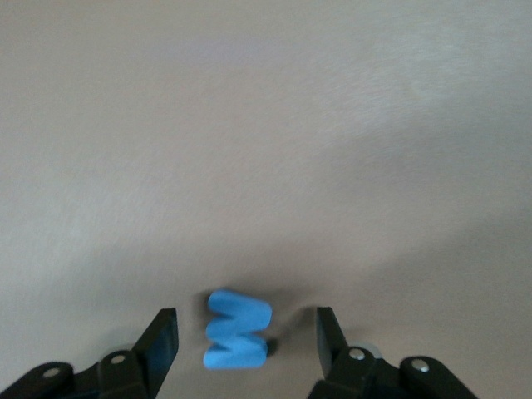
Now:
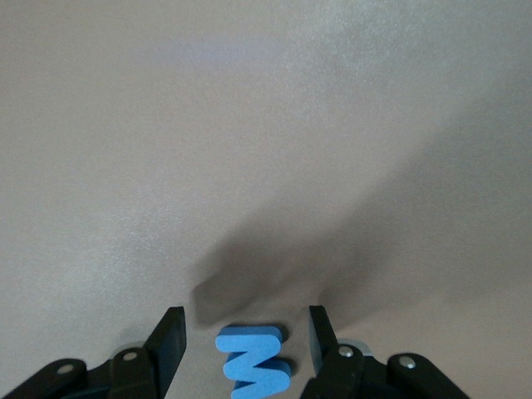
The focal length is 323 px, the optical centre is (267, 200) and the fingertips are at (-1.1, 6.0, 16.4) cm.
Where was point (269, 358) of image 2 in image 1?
[255, 330]
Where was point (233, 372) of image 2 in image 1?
[216, 335]
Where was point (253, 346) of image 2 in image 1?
[243, 314]
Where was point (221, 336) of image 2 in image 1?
[210, 297]
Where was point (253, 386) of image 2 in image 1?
[229, 354]
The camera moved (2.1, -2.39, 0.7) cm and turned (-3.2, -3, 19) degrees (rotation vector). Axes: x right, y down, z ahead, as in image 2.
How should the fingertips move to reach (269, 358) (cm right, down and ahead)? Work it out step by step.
In image 1: (255, 330)
Lens distortion: small
Corrected for the turn = (255, 330) rotated by (3.2, 3, -19) degrees = (311, 304)
Shift in y = 304 - 358 = -54 px
Pixels from centre = 304 - 200 = 104 px
Depth = (focal length × move down - pixels from centre × move ahead) / shift = (323 × (-2.39) - 104 × 0.7) / (-54) = (-771.97 - 72.8) / (-54) = -844.77 / (-54) = 15.6 cm
Right of the camera = (x - centre x) × depth / focal length = (269 - 267) × 15.6 / 323 = 0.1 cm
Down from the camera = (y - centre y) × depth / focal length = (358 - 200) × 15.6 / 323 = 7.6 cm
Offset = (right, down, depth) - fingertips = (0.1, 7.6, 15.6) - (-1.1, 6.0, 16.4) = (1.2, 1.6, -0.8) cm
Between the fingers? maybe
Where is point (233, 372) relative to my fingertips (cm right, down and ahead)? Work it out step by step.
In image 1: (216, 335)
Lens distortion: small
Corrected for the turn = (216, 335) rotated by (3.2, 3, -19) degrees = (276, 320)
Shift in y = 320 - 372 = -52 px
Pixels from centre = 320 - 200 = 120 px
Depth = (focal length × move down - pixels from centre × move ahead) / shift = (323 × (-2.39) - 120 × 0.7) / (-52) = (-771.97 - 84) / (-52) = -855.97 / (-52) = 16.5 cm
Right of the camera = (x - centre x) × depth / focal length = (233 - 267) × 16.5 / 323 = -1.7 cm
Down from the camera = (y - centre y) × depth / focal length = (372 - 200) × 16.5 / 323 = 8.8 cm
Offset = (right, down, depth) - fingertips = (-1.7, 8.8, 16.5) - (-1.1, 6.0, 16.4) = (-0.6, 2.8, 0.1) cm
Between the fingers? no
